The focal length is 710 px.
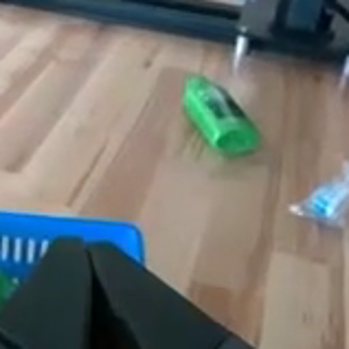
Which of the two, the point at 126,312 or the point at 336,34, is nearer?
the point at 126,312

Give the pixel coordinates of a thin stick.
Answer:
[343, 178]

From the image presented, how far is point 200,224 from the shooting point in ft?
1.622

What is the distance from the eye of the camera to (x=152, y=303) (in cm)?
8.2

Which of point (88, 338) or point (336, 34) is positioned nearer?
point (88, 338)

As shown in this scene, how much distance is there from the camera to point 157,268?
44.6 cm

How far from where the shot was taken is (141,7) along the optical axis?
2.667 feet

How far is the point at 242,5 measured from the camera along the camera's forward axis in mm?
819

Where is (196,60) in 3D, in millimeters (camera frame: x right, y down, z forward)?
(19, -116, 744)

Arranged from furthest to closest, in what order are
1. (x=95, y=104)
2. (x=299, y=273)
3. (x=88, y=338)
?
(x=95, y=104) → (x=299, y=273) → (x=88, y=338)

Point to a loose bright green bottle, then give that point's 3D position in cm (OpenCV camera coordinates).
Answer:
[216,117], at (3.0, -4.5, 58.2)

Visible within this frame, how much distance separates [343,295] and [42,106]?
288 millimetres

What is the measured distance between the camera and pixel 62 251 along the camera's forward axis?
0.322 ft

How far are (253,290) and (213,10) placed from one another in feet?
1.508

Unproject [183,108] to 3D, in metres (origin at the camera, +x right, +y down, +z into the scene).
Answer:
(0.005, -0.058, 0.644)

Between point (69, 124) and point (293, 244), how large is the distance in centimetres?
20.7

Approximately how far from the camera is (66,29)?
0.771 meters

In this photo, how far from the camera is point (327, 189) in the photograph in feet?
1.816

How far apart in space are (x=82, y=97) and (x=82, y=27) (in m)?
0.173
